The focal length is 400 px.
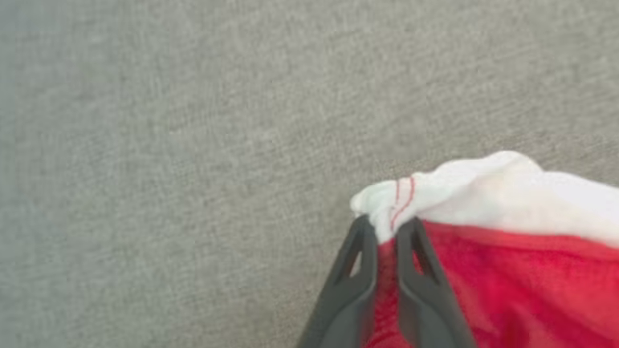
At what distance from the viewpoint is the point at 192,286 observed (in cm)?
14.2

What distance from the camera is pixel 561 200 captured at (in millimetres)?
101

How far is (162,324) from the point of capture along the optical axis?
0.143 meters

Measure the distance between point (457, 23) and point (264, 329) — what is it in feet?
0.409

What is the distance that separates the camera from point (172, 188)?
0.498ft

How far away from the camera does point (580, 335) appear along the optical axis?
0.099 m

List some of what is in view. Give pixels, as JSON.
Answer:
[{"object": "white band", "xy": [584, 204]}]

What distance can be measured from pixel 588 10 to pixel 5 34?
0.789ft

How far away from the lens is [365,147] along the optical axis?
133 mm

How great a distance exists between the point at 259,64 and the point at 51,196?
97mm

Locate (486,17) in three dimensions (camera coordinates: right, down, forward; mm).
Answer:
(62, -55, 131)

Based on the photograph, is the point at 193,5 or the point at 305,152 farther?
the point at 193,5

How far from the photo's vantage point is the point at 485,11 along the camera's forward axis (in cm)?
13.2

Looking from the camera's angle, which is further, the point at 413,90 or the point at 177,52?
the point at 177,52

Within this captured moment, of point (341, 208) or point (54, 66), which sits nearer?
point (341, 208)

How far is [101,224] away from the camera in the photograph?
0.158 metres

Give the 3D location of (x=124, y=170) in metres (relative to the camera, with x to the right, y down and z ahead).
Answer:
(-0.068, -0.001, 0.159)

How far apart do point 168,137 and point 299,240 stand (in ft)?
0.211
